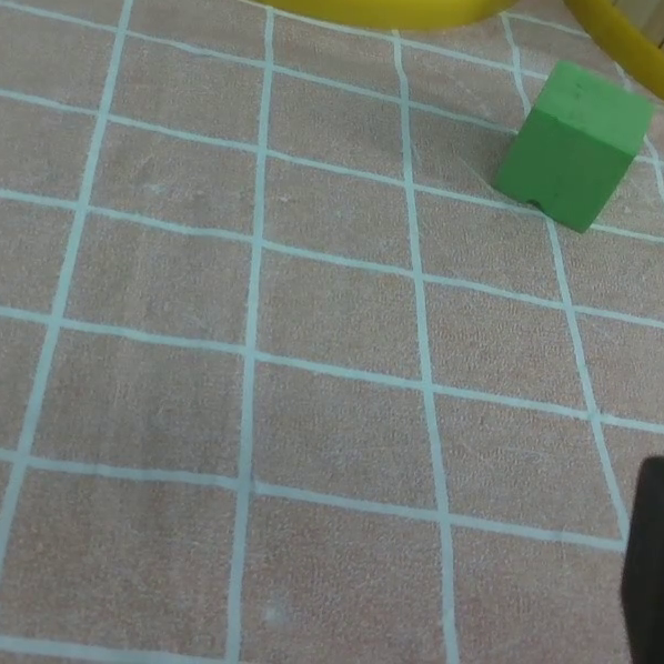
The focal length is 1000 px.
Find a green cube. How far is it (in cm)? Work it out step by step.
Location: (573, 144)
Edges: (539, 209), (611, 82)
Apparent size = sqrt((611 - 539)^2 + (209 - 82)^2) = 146 px
Physical size: about 4.6 cm
Depth = focal length * physical size / apparent size = 1000 * 4.6 / 146 = 31.5 cm
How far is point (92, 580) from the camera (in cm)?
20.2
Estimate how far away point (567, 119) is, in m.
0.305
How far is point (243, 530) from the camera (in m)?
0.219
